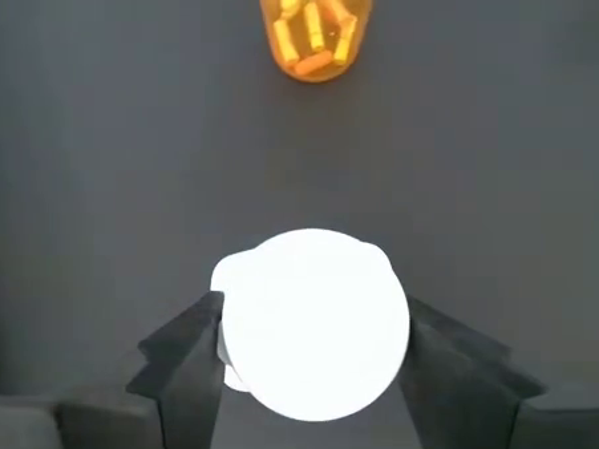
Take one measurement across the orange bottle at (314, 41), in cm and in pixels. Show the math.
Physical size ≈ 3.6 cm
Opposite edges: (268, 41), (361, 41)
Size in the image = 361 - 268 = 93 px
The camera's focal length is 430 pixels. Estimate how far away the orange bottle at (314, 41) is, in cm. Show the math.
Depth = focal length · physical size / size in the image = 430 · 3.6 / 93 = 16.6 cm
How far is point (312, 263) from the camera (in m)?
0.091
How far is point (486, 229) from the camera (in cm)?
16.8
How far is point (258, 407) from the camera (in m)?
0.169
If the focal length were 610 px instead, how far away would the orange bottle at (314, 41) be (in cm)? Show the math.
Depth = focal length · physical size / size in the image = 610 · 3.6 / 93 = 23.6 cm
